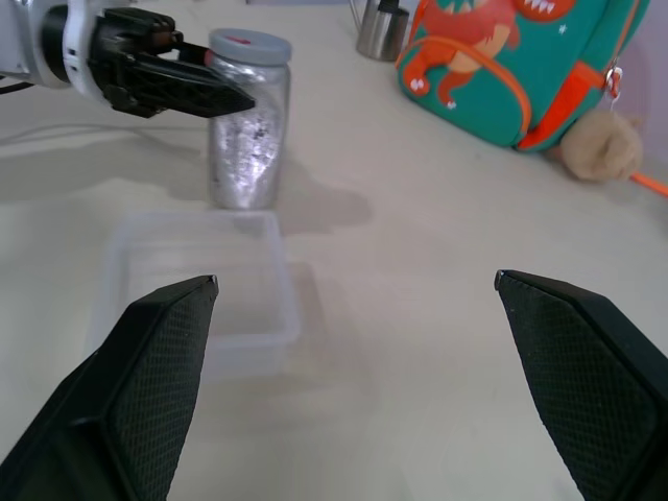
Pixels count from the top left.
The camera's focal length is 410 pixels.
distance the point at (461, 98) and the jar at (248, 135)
329 millimeters
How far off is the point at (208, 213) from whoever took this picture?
328 millimeters
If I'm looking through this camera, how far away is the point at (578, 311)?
72 millimeters
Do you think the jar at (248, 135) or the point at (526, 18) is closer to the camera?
the jar at (248, 135)
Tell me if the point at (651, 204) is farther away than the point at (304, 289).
yes
